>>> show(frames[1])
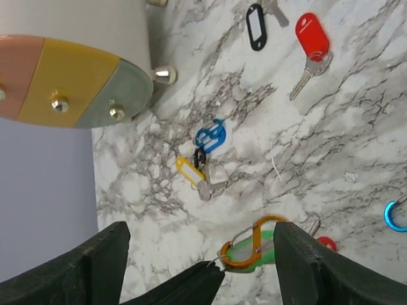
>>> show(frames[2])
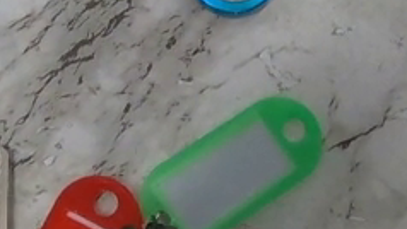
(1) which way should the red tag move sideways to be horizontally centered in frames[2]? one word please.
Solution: right
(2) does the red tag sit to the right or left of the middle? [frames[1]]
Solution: right
